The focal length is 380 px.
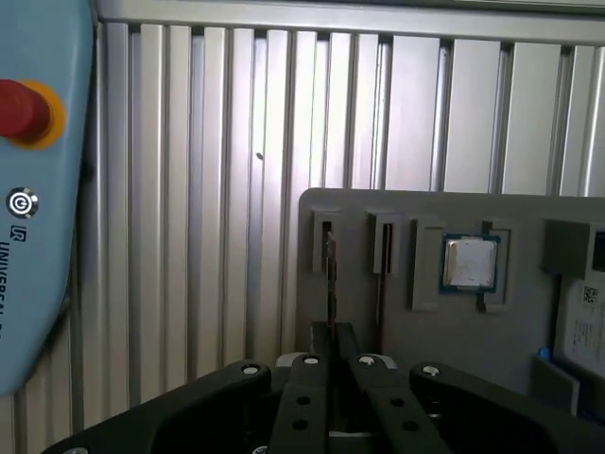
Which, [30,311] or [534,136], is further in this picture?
[534,136]

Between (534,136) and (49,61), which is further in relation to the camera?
(534,136)

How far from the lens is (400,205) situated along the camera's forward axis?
238 mm

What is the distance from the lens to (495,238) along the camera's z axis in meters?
0.231

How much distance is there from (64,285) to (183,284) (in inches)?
2.72

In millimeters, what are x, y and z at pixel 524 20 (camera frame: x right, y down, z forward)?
(141, -135, 236)

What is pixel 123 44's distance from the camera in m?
0.233

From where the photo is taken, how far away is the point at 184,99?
23.8cm

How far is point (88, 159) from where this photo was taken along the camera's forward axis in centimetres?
23.9

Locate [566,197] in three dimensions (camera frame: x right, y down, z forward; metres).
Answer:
(0.172, -0.022, 0.241)

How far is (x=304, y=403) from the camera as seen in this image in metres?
0.091

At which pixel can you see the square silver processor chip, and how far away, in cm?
(471, 263), 23.1 cm

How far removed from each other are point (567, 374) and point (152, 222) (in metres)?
0.275

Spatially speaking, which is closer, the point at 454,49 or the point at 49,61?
the point at 49,61

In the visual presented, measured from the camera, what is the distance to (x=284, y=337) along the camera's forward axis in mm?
254

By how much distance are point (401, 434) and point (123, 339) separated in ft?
0.757

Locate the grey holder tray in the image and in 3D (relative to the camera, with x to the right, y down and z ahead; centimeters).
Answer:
(426, 204), at (7.9, -1.7, 23.8)

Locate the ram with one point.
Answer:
(329,275)

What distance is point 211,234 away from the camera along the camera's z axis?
246mm

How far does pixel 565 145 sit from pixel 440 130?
8.5cm
